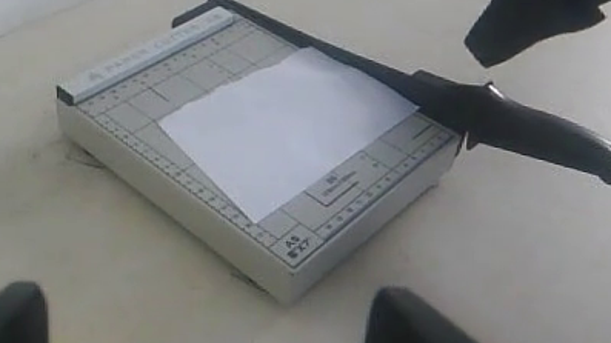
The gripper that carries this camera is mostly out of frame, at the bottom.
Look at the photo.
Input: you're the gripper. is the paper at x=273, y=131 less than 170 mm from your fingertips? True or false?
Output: false
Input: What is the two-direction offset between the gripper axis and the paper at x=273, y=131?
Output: right 49 mm; down 85 mm
